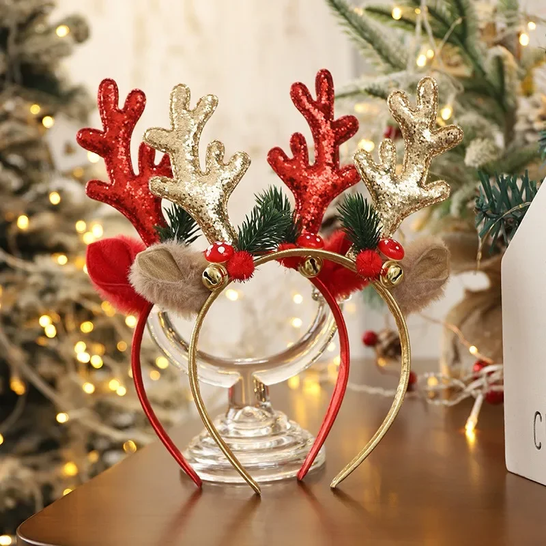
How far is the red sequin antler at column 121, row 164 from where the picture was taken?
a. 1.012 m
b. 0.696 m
b

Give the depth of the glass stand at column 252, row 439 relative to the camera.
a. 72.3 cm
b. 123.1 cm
a

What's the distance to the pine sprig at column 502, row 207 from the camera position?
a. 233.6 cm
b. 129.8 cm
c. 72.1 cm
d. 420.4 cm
c

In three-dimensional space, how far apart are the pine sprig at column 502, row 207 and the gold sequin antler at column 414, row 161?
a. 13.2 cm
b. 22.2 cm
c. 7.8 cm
c

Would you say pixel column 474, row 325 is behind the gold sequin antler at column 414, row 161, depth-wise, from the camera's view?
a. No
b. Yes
b

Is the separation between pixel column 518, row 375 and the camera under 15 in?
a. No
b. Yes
a

